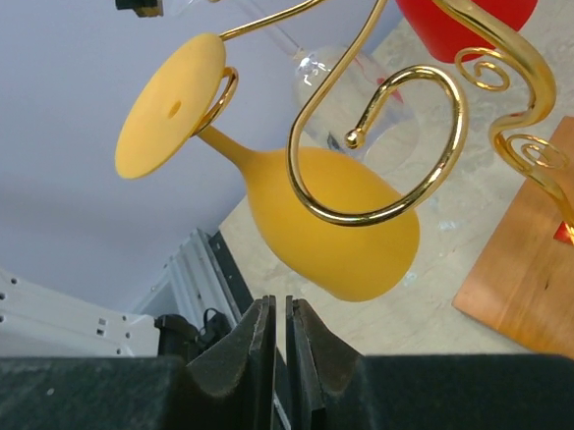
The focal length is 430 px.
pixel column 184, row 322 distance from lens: 48.4 centimeters.
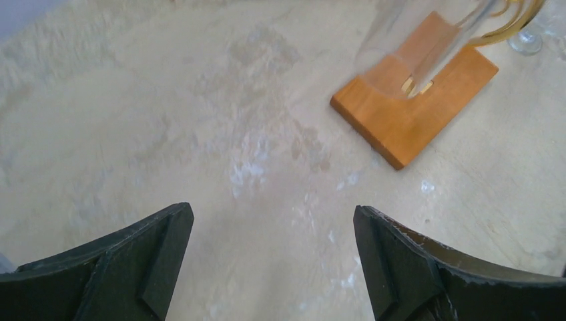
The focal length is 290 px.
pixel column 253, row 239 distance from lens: 30.3 centimeters.
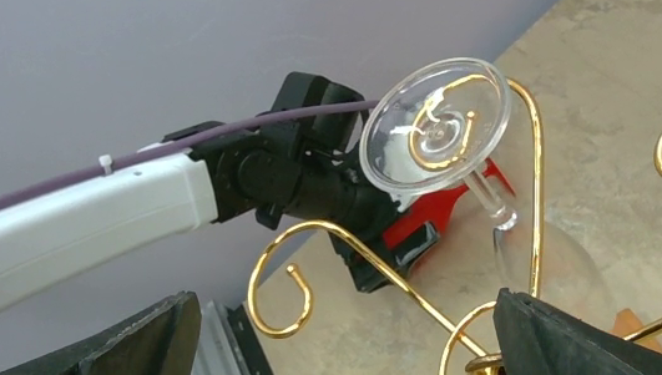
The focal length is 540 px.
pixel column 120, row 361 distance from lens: 9.7 centimeters.
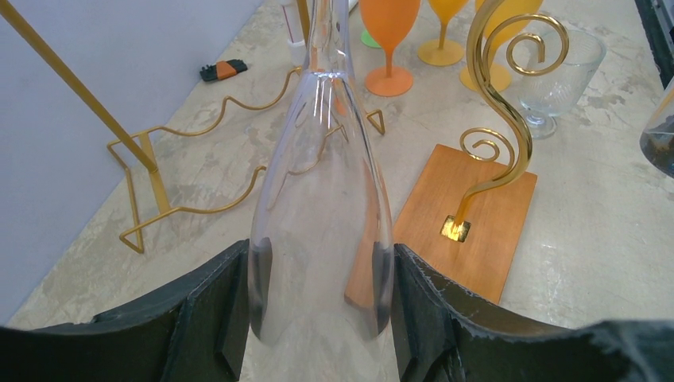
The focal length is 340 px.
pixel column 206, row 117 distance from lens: 53.1 centimeters.
